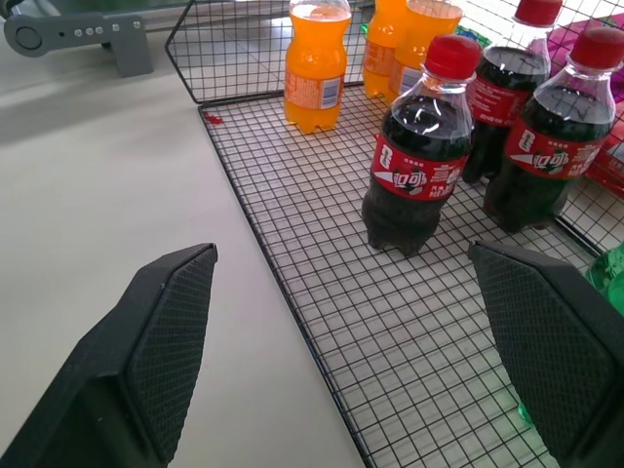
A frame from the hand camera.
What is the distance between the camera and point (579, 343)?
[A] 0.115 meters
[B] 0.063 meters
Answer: [B] 0.063 meters
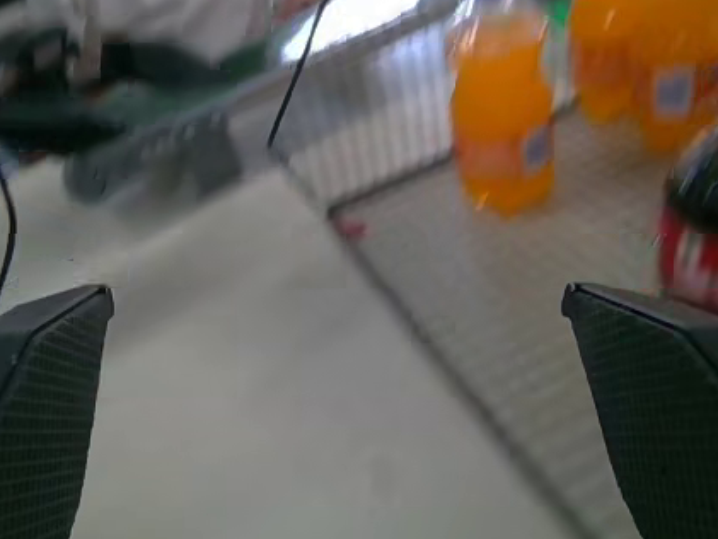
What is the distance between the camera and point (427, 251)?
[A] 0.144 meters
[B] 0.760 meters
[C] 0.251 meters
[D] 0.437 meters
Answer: [D] 0.437 meters
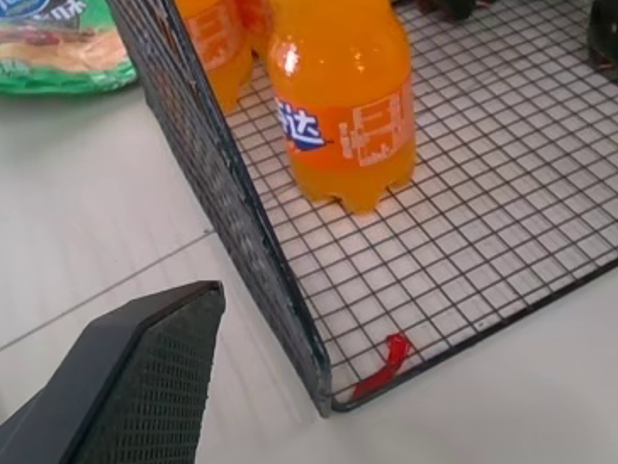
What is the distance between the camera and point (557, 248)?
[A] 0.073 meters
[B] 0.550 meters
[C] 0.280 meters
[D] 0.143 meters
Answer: [C] 0.280 meters
